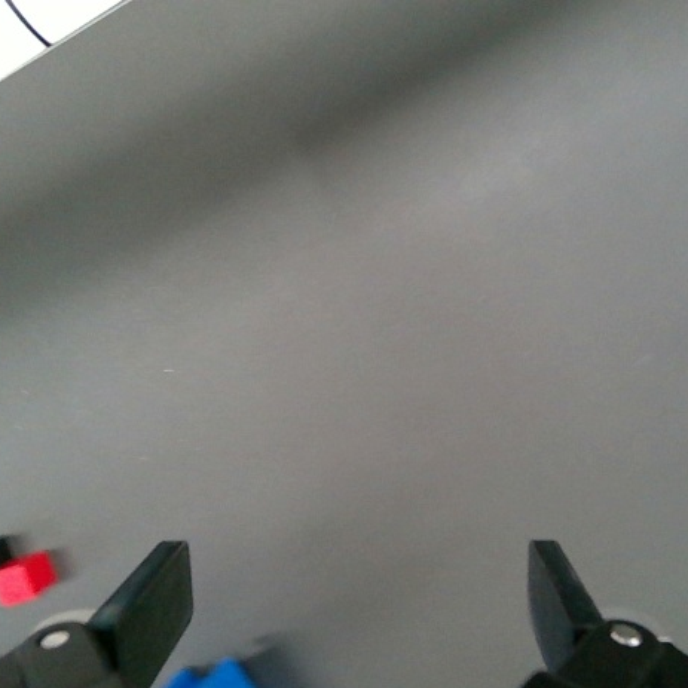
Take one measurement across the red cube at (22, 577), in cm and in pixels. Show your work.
True size ≈ 4.2 cm
Edge pixels: (16, 559), (31, 599)
Size in the image = √((31 − 16)² + (599 − 559)²) = 43 px
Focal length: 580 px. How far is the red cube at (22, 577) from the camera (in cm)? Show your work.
Distance = focal length × true size ÷ size in the image = 580 × 4.2 ÷ 43 = 56.7 cm
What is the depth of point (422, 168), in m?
0.52
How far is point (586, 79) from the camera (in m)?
0.51
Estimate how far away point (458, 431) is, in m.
0.55
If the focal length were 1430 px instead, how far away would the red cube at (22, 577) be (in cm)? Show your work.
Distance = focal length × true size ÷ size in the image = 1430 × 4.2 ÷ 43 = 139.7 cm
